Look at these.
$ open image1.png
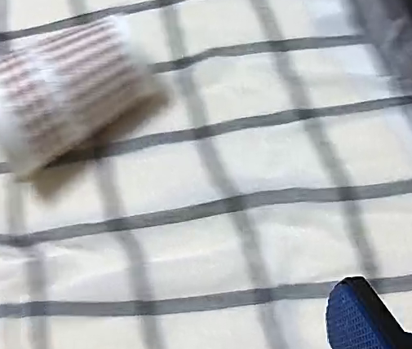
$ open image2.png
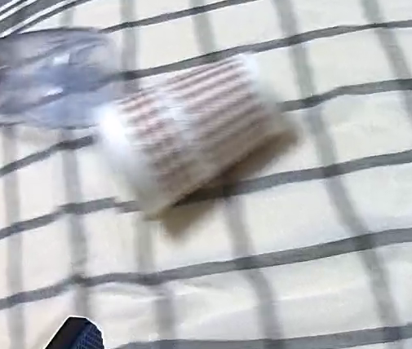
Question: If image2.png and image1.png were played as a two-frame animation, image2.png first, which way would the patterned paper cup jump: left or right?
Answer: left

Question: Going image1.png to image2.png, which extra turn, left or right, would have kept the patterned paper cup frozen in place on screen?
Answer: right

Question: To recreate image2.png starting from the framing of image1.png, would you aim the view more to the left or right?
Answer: left

